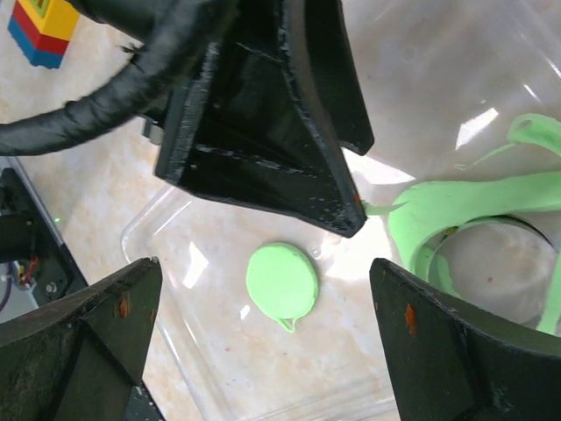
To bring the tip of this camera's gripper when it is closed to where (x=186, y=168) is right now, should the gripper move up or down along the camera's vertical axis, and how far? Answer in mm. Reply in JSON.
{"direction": "up", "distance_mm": 37}

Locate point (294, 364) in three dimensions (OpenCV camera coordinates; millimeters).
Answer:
(12, 130, 318)

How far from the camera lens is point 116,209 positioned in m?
0.42

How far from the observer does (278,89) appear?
0.12 meters

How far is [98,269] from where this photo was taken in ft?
1.48

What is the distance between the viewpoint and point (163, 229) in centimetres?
38.2

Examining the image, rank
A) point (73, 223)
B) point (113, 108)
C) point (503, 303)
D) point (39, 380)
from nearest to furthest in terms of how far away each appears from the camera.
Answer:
1. point (39, 380)
2. point (113, 108)
3. point (503, 303)
4. point (73, 223)

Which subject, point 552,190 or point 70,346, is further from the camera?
point 552,190

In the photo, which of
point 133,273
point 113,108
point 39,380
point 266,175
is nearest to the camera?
point 39,380

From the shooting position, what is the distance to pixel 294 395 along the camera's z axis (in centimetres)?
32.2

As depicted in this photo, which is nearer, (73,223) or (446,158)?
(446,158)

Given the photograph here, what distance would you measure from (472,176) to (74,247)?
0.45 m

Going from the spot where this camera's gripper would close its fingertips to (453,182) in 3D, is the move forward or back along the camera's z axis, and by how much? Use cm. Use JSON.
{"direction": "forward", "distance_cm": 8.6}

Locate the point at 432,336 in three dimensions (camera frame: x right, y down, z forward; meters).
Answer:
(0.037, 0.031, 0.092)

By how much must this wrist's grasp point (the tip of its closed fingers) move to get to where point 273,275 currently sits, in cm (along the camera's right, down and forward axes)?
(0.1, 3.1, 15.8)

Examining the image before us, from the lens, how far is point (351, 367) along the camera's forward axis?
0.29 meters

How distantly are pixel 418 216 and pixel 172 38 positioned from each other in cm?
19.5

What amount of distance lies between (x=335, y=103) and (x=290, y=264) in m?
0.14

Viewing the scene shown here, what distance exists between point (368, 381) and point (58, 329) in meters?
0.26

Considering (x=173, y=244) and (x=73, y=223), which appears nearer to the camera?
(x=173, y=244)

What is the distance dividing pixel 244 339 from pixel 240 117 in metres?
0.26

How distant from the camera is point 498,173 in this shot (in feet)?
0.74

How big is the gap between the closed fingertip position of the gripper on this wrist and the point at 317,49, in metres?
0.10

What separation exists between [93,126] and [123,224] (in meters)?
0.34

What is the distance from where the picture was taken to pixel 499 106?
222mm

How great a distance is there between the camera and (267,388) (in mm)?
336

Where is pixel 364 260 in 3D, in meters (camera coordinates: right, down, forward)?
(0.061, 0.037, 0.276)
